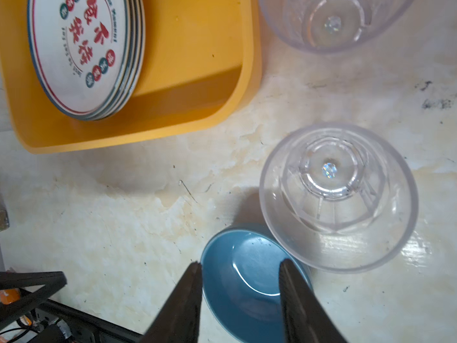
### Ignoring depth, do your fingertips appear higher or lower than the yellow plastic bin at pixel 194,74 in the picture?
lower

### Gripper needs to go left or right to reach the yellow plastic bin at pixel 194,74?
left

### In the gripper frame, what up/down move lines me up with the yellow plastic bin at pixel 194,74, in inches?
1.8 up

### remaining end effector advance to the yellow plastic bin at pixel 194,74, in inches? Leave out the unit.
7.8

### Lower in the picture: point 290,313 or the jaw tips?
point 290,313

